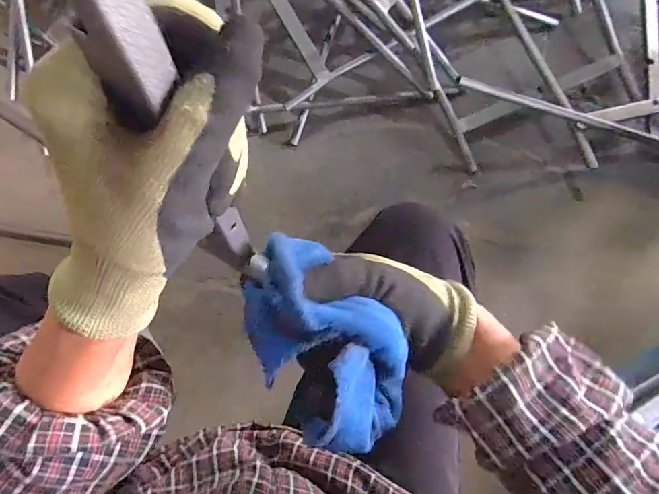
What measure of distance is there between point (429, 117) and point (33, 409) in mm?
935

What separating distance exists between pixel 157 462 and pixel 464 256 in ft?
1.249

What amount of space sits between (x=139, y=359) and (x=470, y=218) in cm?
94.2

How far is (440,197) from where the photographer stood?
3.326ft

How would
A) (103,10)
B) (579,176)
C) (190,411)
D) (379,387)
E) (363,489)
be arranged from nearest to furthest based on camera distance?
(103,10) → (379,387) → (363,489) → (190,411) → (579,176)

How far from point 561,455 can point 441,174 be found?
78.7cm

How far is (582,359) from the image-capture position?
0.321 metres

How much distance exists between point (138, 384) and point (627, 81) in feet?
4.100

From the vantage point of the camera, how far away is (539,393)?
0.292 meters

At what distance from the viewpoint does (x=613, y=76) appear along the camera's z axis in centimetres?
110.0

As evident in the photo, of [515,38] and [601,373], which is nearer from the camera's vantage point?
[601,373]

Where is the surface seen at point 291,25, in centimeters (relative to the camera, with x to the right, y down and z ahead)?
(-7.8, -45.0, 90.9)

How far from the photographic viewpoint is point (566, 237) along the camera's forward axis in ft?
3.404

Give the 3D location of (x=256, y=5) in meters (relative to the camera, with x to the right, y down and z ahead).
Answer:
(-0.189, -0.620, 1.141)

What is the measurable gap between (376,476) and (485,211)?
2.686 ft

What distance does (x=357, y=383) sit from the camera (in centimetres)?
26.3

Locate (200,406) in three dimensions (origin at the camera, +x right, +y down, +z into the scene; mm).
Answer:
(-265, 325, 904)

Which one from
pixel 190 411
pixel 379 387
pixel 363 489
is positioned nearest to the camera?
pixel 379 387

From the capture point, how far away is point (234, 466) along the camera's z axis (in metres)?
0.378

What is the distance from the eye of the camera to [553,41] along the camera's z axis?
1.150 meters

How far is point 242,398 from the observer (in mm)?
911

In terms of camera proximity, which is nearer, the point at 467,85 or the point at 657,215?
the point at 657,215

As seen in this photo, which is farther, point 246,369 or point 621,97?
point 621,97
